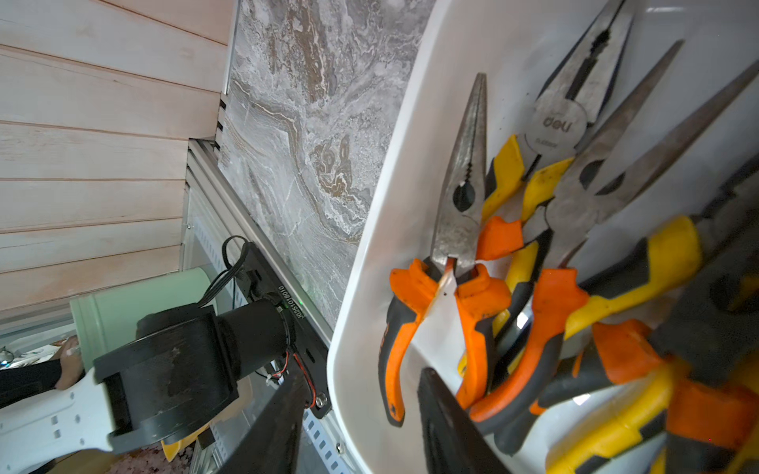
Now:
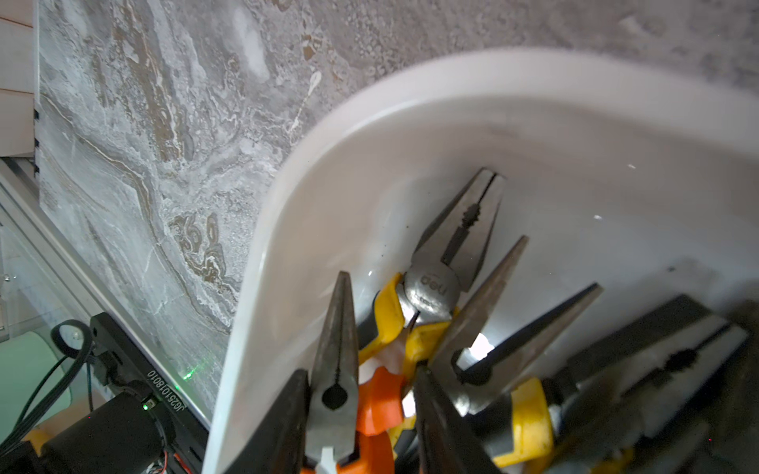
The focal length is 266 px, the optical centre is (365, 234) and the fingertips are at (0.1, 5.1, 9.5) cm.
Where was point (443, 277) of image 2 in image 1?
[568, 113]
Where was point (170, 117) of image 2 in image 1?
[321, 65]
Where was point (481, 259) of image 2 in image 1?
[608, 86]
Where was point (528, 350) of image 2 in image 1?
[669, 141]
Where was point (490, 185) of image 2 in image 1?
[621, 9]
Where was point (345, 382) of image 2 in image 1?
[474, 179]
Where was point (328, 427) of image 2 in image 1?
[455, 231]
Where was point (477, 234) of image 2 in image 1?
[606, 59]
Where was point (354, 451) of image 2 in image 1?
[474, 269]
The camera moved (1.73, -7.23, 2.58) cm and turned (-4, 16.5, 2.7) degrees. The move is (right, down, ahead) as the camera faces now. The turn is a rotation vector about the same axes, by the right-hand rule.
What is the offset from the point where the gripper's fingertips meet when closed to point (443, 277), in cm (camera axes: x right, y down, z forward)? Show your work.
Same point in image 1: (568, 113)
Lens distortion: small
With the camera's turn undone = (568, 113) rotated by (4, -16.5, -2.7) degrees = (465, 103)
Parallax in y = 103 − 277 = -174 px
Pixels from centre = 103 − 234 = -131 px
Depth = (focal length × move down − pixels from centre × move ahead) / parallax = (266 × (-7.23) − (-131) × 2.58) / (-174) = (-1923.18 − (-337.98)) / (-174) = -1585.2 / (-174) = 9.1 cm
Right of the camera = (x − centre x) × depth / focal length = (443 − 365) × 9.1 / 266 = 2.7 cm
Down from the camera = (y − centre y) × depth / focal length = (277 − 234) × 9.1 / 266 = 1.5 cm
Offset = (right, down, depth) − fingertips = (2.7, 1.5, 9.1) − (0.1, 5.1, 9.5) = (2.6, -3.6, -0.4) cm
Is that point where the fingertips would close? no
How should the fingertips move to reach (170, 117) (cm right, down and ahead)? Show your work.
Same point in image 1: (321, 65)
Lens distortion: small, but non-square pixels can throw off triangulation
Estimated depth ≈ 15.9 cm
Right of the camera ≈ -11.6 cm
Down from the camera ≈ -6.5 cm
Offset = (right, down, depth) − fingertips = (-11.6, -6.5, 15.9) − (0.1, 5.1, 9.5) = (-11.7, -11.6, 6.4) cm
Is that point where the fingertips would close? no
